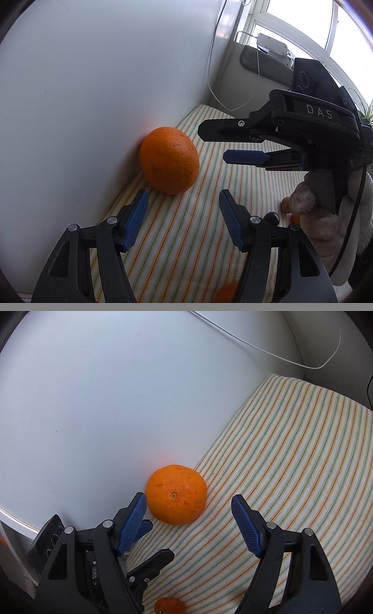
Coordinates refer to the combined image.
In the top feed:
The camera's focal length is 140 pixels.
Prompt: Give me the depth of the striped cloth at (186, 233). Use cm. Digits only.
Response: 13.0

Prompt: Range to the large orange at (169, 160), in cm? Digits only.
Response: 12.6

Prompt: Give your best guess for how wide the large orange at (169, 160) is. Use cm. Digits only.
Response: 5.7

